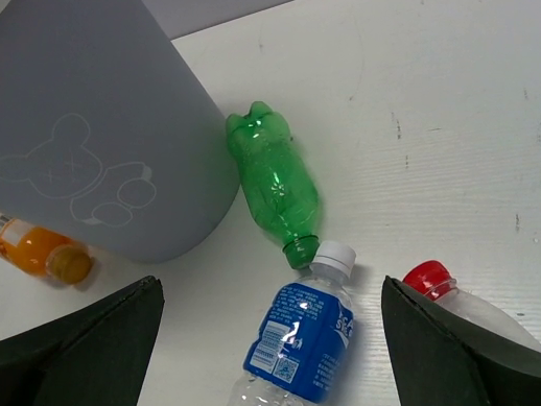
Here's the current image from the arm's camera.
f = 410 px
Fingertips: closer than 970 millimetres to the orange bottle @ [41, 252]? Answer: Yep.
Determine whether the gripper is lined up with the green bottle @ [278, 184] to a tolerance of 50 millimetres. Answer: Nope.
Where along the depth axis is the green bottle @ [278, 184], counting from the camera? Answer in a sentence. Answer: The depth of the green bottle @ [278, 184] is 359 millimetres.
